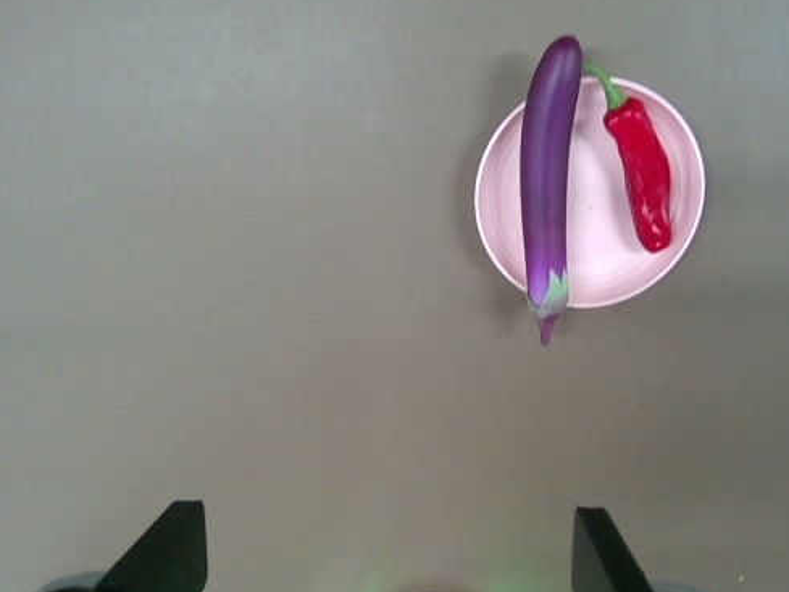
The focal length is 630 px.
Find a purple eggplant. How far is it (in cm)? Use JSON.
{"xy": [547, 118], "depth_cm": 48.6}
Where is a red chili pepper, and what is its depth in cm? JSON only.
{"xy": [626, 121], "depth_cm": 50.3}
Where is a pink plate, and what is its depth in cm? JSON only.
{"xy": [612, 268], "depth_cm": 57.9}
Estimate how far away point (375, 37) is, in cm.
53.6
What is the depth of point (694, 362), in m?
0.61
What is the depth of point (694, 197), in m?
0.54
